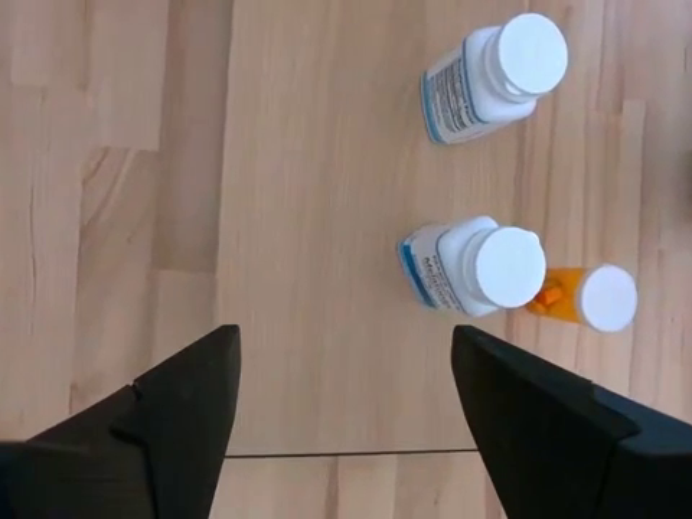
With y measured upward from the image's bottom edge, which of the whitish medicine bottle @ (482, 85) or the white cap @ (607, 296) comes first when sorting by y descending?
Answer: The whitish medicine bottle
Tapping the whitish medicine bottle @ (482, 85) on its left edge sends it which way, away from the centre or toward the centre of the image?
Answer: Away from the centre
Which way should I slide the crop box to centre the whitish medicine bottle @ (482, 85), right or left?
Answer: Right
